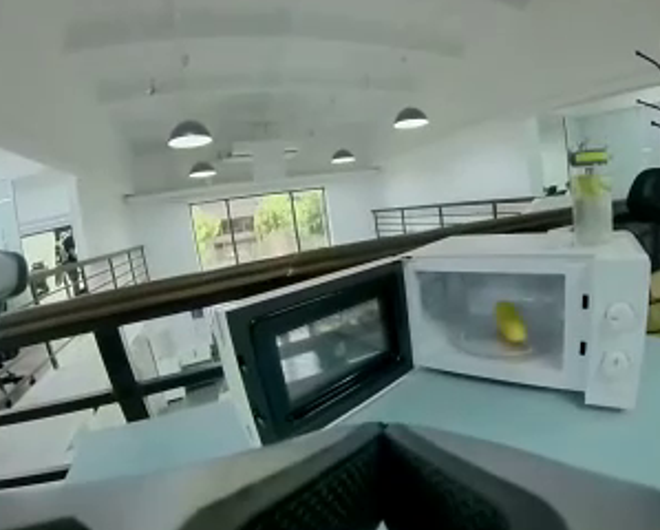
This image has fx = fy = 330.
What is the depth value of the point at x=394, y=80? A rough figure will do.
5.01 m

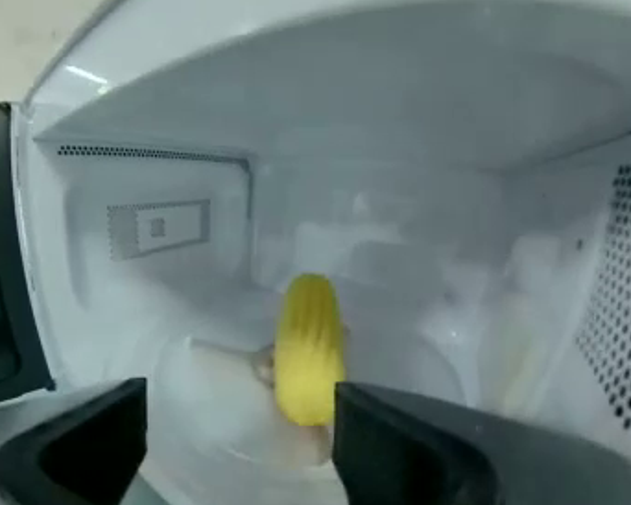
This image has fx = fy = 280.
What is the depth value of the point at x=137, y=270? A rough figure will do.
0.23 m

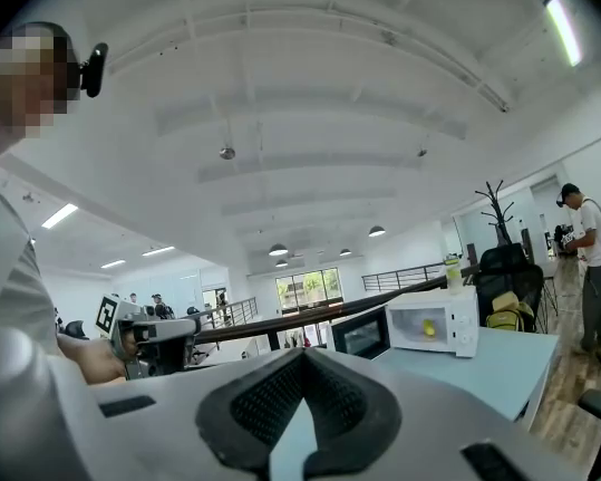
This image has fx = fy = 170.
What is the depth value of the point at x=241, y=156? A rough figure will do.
2.82 m

